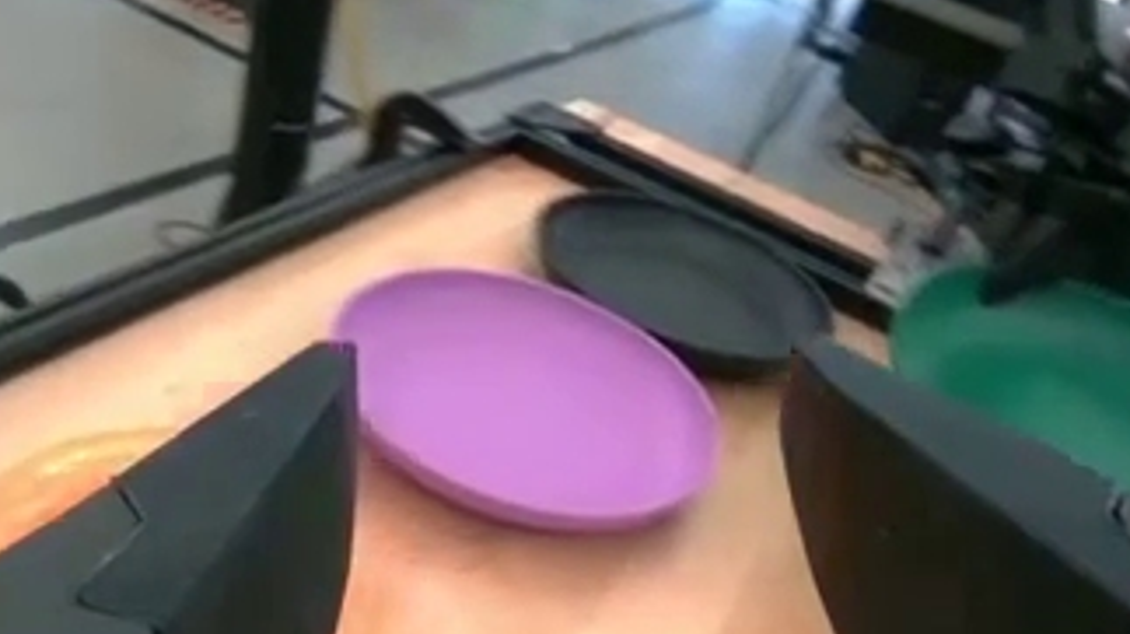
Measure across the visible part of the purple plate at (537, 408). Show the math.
Actual size ≈ 19.1 cm
Opposite edges: (336, 334), (711, 471)
Apparent size = √((711 - 336)² + (471 - 334)²) = 399 px
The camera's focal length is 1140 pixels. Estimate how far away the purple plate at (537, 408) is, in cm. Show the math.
Depth = focal length · actual size / apparent size = 1140 · 19.1 / 399 = 54.6 cm
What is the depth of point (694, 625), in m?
0.467
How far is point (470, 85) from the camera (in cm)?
338.9
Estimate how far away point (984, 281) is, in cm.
60.2
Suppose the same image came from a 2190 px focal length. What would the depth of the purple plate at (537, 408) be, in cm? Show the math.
Depth = focal length · actual size / apparent size = 2190 · 19.1 / 399 = 104.8 cm
